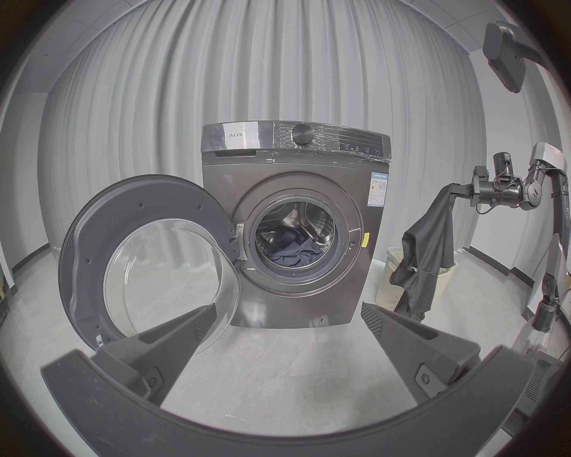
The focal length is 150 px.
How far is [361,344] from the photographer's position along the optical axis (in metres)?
0.558

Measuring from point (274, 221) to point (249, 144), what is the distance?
45.1 cm

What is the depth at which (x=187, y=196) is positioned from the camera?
0.287 meters

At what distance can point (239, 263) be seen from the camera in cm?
47.9

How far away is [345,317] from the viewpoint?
2.131ft

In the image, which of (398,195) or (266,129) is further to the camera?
(398,195)

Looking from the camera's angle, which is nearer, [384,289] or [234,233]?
[234,233]

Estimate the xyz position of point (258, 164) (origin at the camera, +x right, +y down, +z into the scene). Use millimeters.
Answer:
(-74, -180, 414)

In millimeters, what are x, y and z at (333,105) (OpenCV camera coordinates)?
(299, -754, 769)

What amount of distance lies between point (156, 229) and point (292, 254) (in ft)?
1.801

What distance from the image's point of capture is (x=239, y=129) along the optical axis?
38.0cm

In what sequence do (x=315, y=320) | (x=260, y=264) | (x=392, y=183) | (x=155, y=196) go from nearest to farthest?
(x=155, y=196) < (x=260, y=264) < (x=315, y=320) < (x=392, y=183)

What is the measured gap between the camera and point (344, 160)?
1.354 ft

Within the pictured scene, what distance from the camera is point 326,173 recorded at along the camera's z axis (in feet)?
1.405

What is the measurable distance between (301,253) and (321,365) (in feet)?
1.613

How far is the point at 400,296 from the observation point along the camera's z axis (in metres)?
0.575

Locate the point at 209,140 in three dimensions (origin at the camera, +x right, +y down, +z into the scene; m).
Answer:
(-0.216, -0.250, 0.381)

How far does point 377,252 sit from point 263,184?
119.6 centimetres

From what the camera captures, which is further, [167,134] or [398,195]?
[398,195]

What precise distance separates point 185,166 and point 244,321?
1.002 meters

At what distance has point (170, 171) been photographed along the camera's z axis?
870mm

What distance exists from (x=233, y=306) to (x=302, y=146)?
1.491ft

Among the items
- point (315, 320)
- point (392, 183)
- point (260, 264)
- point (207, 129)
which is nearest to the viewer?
point (207, 129)
